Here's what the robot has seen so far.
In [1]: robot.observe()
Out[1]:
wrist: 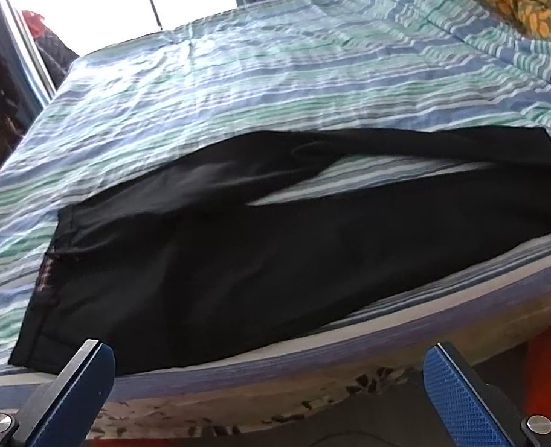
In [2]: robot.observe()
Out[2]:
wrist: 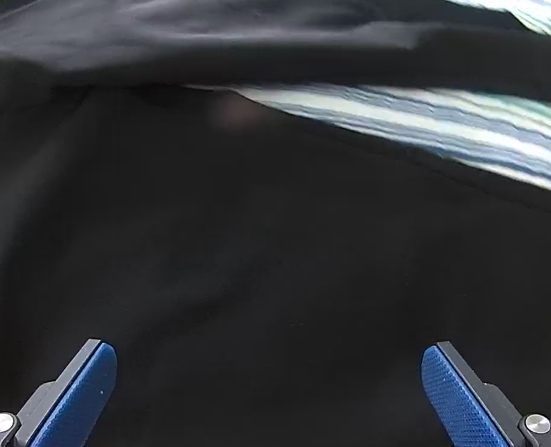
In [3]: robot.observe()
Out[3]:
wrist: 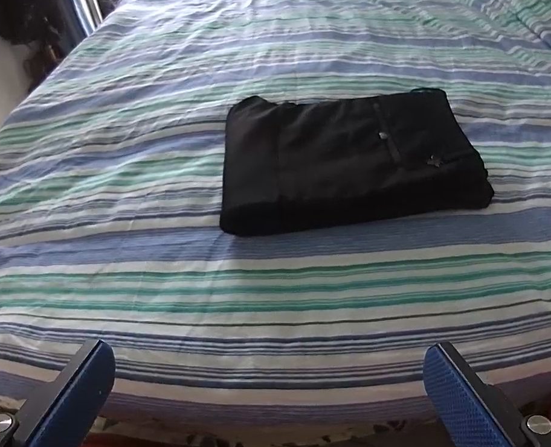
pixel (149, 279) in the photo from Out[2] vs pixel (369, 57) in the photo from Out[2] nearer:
pixel (149, 279) in the photo from Out[2]
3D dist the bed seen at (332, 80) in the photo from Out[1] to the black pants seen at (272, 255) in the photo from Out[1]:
0.578 m
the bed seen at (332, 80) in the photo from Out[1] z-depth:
0.862 m
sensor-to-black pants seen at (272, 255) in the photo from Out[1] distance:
0.458 m
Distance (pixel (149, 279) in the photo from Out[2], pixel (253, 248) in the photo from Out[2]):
0.055 m
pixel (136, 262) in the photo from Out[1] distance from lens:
0.476 m
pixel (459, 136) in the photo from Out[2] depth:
0.239 m
